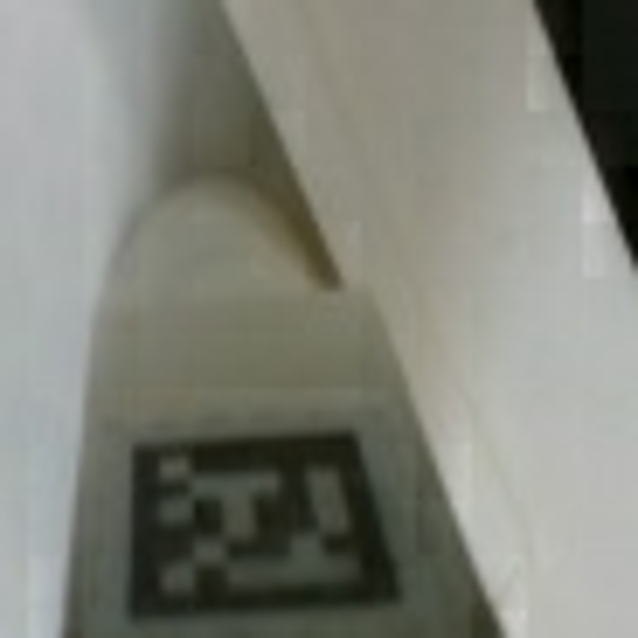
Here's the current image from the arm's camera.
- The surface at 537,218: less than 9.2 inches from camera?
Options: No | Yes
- Yes
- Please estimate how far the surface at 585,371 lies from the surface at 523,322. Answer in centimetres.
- 0.8 centimetres
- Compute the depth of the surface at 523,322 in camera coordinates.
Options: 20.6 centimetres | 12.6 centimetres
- 12.6 centimetres
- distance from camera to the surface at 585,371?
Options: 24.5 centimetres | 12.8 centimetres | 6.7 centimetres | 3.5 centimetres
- 12.8 centimetres
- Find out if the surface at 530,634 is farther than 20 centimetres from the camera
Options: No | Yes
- No
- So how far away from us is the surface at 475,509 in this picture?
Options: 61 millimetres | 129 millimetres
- 129 millimetres
